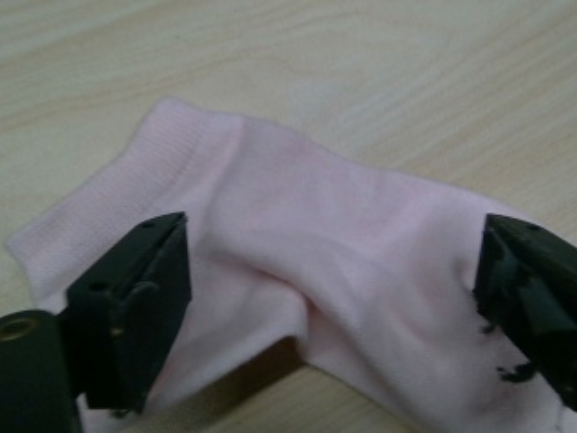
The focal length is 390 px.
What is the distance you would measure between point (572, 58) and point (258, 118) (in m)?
0.113

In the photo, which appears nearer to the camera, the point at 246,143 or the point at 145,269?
the point at 145,269

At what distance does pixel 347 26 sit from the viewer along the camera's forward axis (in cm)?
13.5

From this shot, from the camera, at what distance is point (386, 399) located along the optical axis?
0.100 m

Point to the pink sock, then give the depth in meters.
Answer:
(298, 244), 0.089 meters

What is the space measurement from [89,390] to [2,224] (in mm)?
75

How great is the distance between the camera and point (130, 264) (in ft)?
0.234

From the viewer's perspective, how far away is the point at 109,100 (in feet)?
0.413

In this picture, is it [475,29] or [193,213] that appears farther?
[475,29]

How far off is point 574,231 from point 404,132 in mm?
60

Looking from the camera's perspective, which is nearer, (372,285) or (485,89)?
(372,285)

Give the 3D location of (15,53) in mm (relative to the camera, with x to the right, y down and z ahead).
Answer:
(-89, -53, 130)

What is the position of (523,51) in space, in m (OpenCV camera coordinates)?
(0.082, -0.058, 0.134)

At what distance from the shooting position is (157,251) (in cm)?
7.8

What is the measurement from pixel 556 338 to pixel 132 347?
7.2 cm

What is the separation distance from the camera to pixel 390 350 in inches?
3.22

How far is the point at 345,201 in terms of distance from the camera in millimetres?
110

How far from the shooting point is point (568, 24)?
0.137 m
